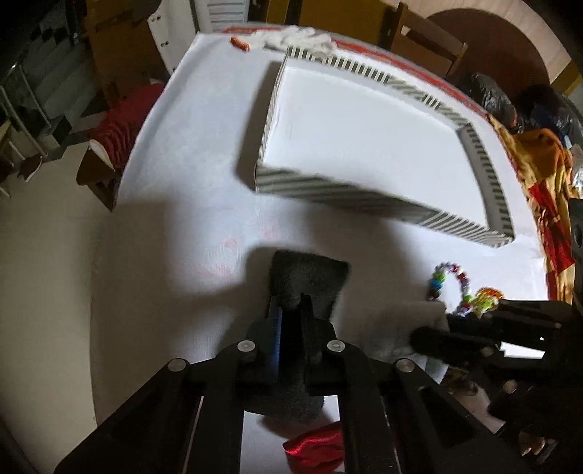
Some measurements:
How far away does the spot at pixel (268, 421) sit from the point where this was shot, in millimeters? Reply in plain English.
The distance between the lens and the spot at pixel (268, 421) is 123 millimeters.
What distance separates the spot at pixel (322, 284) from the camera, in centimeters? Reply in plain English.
The camera sees the spot at pixel (322, 284) at a depth of 12.9 centimeters.
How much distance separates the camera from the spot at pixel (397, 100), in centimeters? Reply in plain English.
The spot at pixel (397, 100) appears at a camera distance of 26.4 centimeters.
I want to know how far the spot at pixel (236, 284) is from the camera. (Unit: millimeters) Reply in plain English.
Looking through the camera, the spot at pixel (236, 284) is about 150 millimeters away.
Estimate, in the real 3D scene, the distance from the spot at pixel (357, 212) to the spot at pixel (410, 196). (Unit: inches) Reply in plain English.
The distance separating the spot at pixel (357, 212) and the spot at pixel (410, 196) is roughly 2.8 inches.
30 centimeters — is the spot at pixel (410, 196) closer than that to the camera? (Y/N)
Y
